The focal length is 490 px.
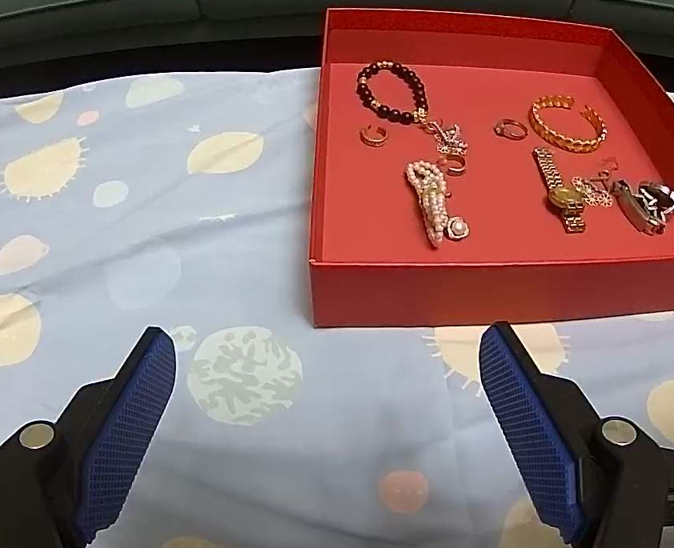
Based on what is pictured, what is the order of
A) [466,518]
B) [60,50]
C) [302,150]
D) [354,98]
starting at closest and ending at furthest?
[466,518], [302,150], [354,98], [60,50]

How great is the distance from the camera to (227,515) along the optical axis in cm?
17.9

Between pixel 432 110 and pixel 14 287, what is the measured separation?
29.4cm

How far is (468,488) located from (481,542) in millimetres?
24

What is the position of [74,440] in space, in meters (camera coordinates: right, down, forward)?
(-0.043, 0.029, 0.071)

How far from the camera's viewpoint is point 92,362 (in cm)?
21.8

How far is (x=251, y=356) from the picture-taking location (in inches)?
8.78

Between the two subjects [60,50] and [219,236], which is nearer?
[219,236]

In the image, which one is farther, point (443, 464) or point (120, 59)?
point (120, 59)

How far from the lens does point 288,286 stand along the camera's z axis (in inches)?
9.64

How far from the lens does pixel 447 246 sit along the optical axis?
25.8cm

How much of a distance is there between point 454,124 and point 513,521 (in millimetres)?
250

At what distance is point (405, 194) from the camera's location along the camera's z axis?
0.28 m

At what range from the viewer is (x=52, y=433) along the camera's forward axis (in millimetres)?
69

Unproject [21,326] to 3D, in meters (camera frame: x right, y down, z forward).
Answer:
(-0.167, 0.034, 0.226)

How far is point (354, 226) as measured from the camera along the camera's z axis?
26.6cm

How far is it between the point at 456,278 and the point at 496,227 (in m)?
0.09

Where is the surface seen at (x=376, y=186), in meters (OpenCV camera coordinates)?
(0.023, -0.051, 0.286)

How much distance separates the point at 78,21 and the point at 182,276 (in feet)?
2.60

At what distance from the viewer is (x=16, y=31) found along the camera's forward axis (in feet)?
2.45

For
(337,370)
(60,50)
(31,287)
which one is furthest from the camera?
(60,50)

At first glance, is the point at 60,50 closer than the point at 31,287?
No

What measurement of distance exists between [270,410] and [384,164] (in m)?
0.16
